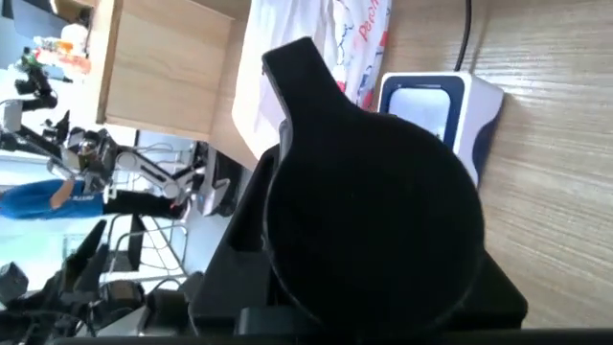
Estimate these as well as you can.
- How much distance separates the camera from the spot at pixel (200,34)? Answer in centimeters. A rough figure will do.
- 77 centimeters.
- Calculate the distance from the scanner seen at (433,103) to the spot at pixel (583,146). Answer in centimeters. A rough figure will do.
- That's roughly 11 centimeters.
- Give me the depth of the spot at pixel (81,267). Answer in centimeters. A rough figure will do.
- Estimated at 48 centimeters.
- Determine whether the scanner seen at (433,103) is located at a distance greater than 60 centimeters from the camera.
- no
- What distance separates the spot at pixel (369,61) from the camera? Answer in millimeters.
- Looks like 361 millimeters.
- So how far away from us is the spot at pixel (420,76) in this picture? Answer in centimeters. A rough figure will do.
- It's 28 centimeters away.
